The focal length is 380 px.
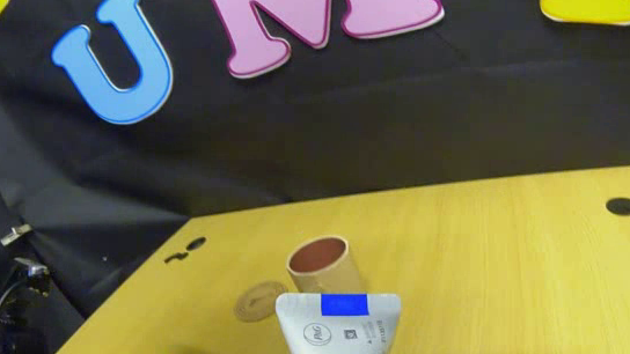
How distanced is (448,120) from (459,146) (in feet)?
0.18

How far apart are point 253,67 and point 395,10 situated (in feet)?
0.82

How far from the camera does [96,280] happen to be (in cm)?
95.7

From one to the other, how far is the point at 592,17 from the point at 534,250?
40.2 cm

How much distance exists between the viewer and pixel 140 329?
0.55 metres

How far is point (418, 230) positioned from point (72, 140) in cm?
85.1

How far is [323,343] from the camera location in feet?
0.40

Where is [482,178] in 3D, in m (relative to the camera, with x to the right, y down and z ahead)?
(0.298, -0.004, 0.619)

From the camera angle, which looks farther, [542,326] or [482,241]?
[482,241]

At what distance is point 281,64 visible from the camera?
0.58 meters

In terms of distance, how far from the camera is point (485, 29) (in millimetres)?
457

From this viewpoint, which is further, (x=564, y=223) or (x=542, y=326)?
(x=564, y=223)

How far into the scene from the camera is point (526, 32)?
439mm

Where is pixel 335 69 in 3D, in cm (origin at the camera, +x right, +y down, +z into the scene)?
(2.9, -19.2, 56.3)

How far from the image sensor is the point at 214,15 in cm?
54.8

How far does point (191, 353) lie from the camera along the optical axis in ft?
1.47

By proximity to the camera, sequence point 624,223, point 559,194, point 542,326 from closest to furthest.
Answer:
1. point 542,326
2. point 624,223
3. point 559,194

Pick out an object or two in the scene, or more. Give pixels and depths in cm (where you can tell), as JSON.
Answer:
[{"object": "cup", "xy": [323, 263]}, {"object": "wooden desk", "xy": [584, 352], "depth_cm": 24.0}, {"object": "white toothpaste tube", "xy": [341, 352], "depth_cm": 12.0}, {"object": "coaster", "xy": [259, 301], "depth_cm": 51.9}]
